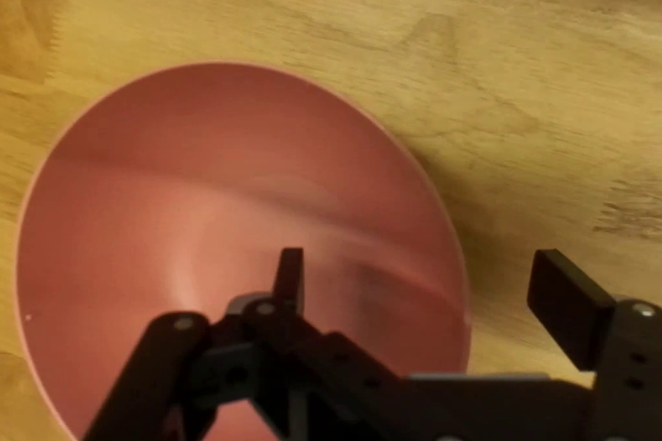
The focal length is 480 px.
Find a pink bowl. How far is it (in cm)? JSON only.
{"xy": [221, 165], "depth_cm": 22.3}
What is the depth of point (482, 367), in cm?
21.2
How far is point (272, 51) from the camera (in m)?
0.22
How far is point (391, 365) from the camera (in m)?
0.21
